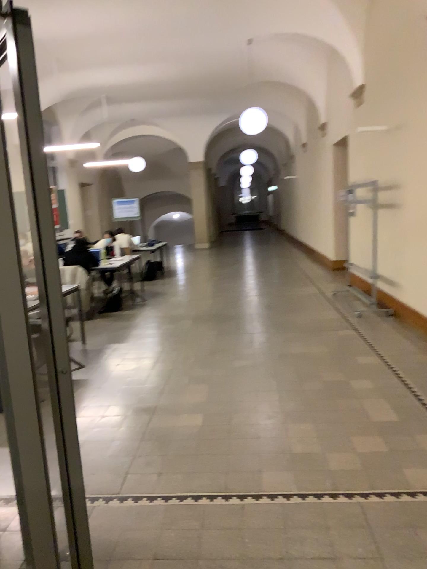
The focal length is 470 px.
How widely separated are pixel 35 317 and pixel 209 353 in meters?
3.72

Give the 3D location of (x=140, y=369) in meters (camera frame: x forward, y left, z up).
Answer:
(4.62, 0.71, -0.89)

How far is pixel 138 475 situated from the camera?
109 inches

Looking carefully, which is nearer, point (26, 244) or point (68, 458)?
point (26, 244)

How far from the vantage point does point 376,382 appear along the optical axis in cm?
397

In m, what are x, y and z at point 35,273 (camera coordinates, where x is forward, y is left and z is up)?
(1.30, 0.49, 0.01)

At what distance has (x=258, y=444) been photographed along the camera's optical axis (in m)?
3.06

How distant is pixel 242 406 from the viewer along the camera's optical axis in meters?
3.64

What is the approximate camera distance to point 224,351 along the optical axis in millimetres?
4965

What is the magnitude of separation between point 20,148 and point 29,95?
0.53 feet

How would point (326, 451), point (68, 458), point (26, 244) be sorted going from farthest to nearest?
point (326, 451) > point (68, 458) > point (26, 244)

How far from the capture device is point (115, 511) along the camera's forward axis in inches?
96.5

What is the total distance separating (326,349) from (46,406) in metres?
3.91

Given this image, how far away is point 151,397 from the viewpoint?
12.8 feet

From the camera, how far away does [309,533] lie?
7.24 ft

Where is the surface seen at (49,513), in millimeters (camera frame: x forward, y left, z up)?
(1337, 464, -668)

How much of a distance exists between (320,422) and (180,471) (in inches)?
43.3

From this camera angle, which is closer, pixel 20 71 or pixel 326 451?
pixel 20 71

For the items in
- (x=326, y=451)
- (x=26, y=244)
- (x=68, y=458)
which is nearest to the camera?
(x=26, y=244)

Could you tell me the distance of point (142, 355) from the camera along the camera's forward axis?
16.3 feet

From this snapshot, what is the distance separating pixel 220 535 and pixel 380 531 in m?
0.75

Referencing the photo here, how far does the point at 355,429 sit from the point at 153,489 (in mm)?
1435
